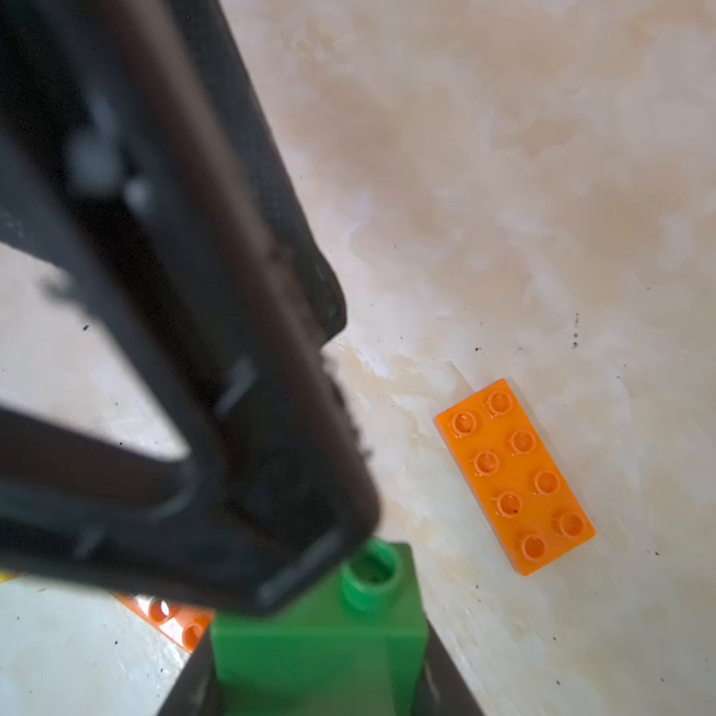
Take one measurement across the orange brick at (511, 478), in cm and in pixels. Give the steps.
True size ≈ 3.2 cm
Edges: (477, 498), (550, 456)
Size in the image = √((550 − 477)² + (498 − 456)²) = 84 px
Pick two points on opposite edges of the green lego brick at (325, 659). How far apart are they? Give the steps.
True size ≈ 3.2 cm
Edges: (218, 677), (426, 643)
Size in the image = √((426 − 218)² + (677 − 643)²) = 211 px
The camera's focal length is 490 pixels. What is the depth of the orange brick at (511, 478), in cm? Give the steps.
Distance from the camera = focal length × true size ÷ size in the image = 490 × 3.2 ÷ 84 = 18.7 cm
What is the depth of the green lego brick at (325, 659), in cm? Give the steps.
Distance from the camera = focal length × true size ÷ size in the image = 490 × 3.2 ÷ 211 = 7.4 cm
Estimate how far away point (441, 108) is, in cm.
23.7
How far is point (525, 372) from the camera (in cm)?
20.8
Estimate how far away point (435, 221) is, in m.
0.226
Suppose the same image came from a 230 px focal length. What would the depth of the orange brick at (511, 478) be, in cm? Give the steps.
Distance from the camera = focal length × true size ÷ size in the image = 230 × 3.2 ÷ 84 = 8.8 cm
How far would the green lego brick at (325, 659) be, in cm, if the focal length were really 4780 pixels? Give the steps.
Distance from the camera = focal length × true size ÷ size in the image = 4780 × 3.2 ÷ 211 = 72.5 cm
